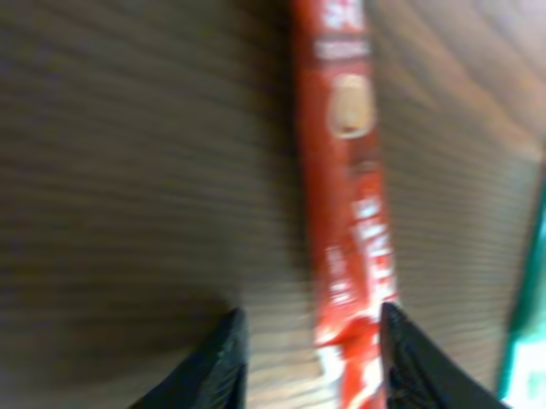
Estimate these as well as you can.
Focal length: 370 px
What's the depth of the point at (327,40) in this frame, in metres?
0.086 metres
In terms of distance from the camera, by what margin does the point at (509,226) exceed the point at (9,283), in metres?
0.123 metres
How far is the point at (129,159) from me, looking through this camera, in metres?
0.078 metres
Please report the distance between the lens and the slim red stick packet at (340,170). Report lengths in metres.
0.092 metres
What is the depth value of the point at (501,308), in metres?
0.202 metres
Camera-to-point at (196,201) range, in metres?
0.087 metres
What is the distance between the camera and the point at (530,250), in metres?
0.213 metres
